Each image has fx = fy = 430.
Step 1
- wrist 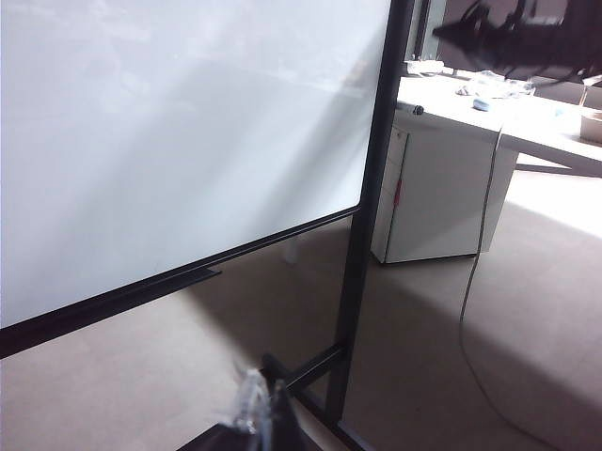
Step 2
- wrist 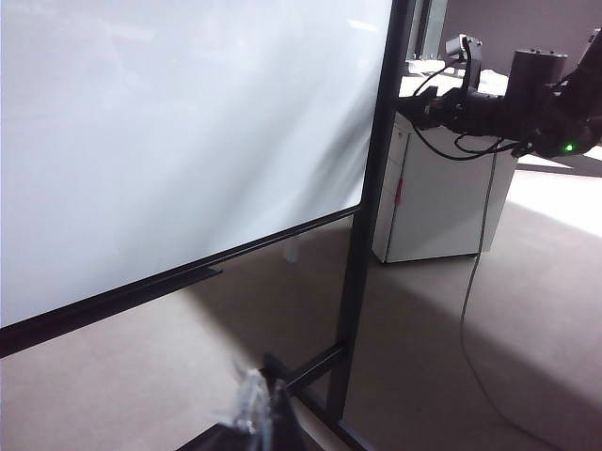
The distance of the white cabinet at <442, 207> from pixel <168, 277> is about 165.0 centimeters.
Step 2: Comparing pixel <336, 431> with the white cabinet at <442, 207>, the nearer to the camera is pixel <336, 431>.
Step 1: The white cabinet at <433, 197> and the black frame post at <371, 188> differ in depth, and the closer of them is the black frame post.
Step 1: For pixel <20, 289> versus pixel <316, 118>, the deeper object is pixel <316, 118>.
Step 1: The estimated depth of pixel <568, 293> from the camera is 193.2 centimeters.
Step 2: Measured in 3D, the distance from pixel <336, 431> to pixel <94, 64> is 111.7 centimeters.
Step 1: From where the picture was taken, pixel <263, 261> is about 192.2 centimeters away.
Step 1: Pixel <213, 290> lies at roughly 171.7 centimeters from the camera.
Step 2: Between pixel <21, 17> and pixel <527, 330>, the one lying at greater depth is pixel <527, 330>.
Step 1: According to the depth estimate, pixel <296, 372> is 93.8 centimeters from the camera.
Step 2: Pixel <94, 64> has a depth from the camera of 38.5 centimeters.
